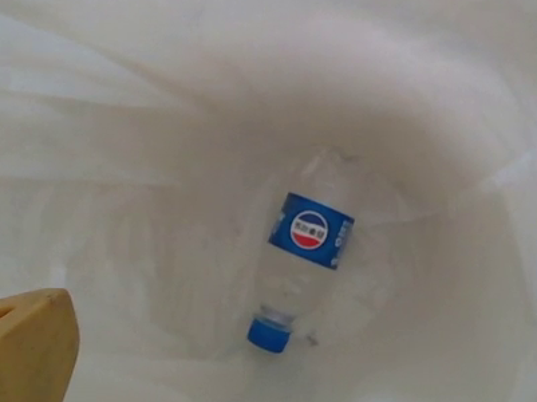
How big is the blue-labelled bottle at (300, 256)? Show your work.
Real span ≈ 15.5 cm
Opposite edges: (266, 349), (339, 154)
Span in the image = √((339 − 266)² + (349 − 154)²) = 208 px
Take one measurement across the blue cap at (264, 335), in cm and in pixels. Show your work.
Real span ≈ 3.0 cm
Opposite edges: (249, 329), (286, 344)
Span in the image = √((286 − 249)² + (344 − 329)²) = 40 px
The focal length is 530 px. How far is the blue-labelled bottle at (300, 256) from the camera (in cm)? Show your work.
Depth = focal length × real span / span in the image = 530 × 15.5 / 208 = 39.5 cm
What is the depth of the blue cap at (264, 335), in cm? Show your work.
Depth = focal length × real span / span in the image = 530 × 3.0 / 40 = 39.8 cm
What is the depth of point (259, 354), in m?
0.401
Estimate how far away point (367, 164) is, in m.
0.419
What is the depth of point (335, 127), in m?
0.407
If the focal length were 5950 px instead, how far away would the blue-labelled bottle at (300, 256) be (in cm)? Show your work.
Depth = focal length × real span / span in the image = 5950 × 15.5 / 208 = 443.4 cm
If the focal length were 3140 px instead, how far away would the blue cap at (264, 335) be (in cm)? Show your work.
Depth = focal length × real span / span in the image = 3140 × 3.0 / 40 = 235.5 cm
